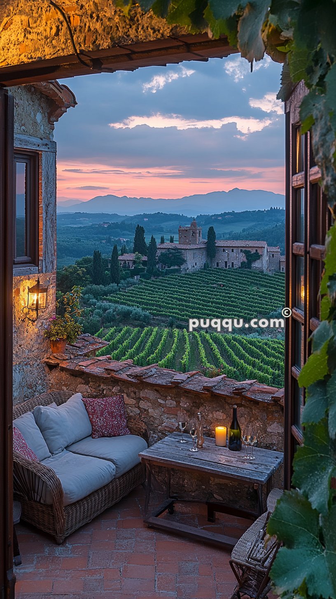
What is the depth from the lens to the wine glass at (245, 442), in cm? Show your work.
Opposite edges: (244, 425), (246, 459)
Physical size parallel to the image plane ≈ 27.3 cm
Apparent size = √((246 − 244)² + (459 − 425)²) = 34 px
Focal length ≈ 510 px
Depth = focal length × physical size / apparent size = 510 × 27.3 / 34 = 409.5 cm
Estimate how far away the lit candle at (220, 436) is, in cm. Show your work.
Opposite edges: (221, 426), (221, 446)
Physical size parallel to the image plane ≈ 17.9 cm
Apparent size = 446 − 426 = 20 px
Depth = focal length × physical size / apparent size = 510 × 17.9 / 20 = 456.4 cm
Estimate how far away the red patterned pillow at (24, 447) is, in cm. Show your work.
Opposite edges: (13, 426), (37, 462)
Physical size parallel to the image plane ≈ 35.4 cm
Apparent size = √((37 − 13)² + (462 − 426)²) = 43 px
Depth = focal length × physical size / apparent size = 510 × 35.4 / 43 = 419.9 cm
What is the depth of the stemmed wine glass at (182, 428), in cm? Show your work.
Opposite edges: (182, 411), (182, 443)
Physical size parallel to the image plane ≈ 28.0 cm
Apparent size = 443 − 411 = 32 px
Depth = focal length × physical size / apparent size = 510 × 28.0 / 32 = 446.2 cm
